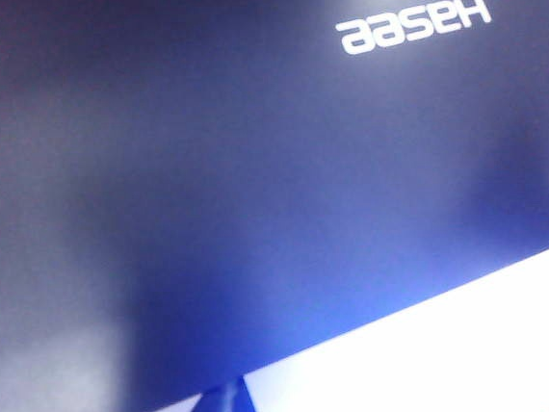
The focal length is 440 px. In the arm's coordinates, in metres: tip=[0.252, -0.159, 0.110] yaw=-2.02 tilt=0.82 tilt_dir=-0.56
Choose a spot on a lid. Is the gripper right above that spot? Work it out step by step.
Lid: pixel (245, 210)
Going straight down, the gripper lands at: (228, 375)
Offset right in the image ≈ 0.002 m
Offset up in the image ≈ 0.040 m
Image right, in the arm's axes = (cos(yaw), sin(yaw)) = (cos(-2.02), sin(-2.02)) = (-0.434, -0.901)
Image up, in the arm's axes = (-sin(yaw), cos(yaw)) = (0.901, -0.434)
Move = offset right × image right + offset up × image up = 0.002 × (-0.434, -0.901) + 0.040 × (0.901, -0.434) = (0.035, -0.019) m
Target = tip + move = (0.252, -0.159) + (0.035, -0.019) = (0.287, -0.178) m
Length of the move = √(0.035² + (-0.019)²) = 0.040 m
Lined up (within 0.02 m)? 0.040 ≥ 0.02, so no
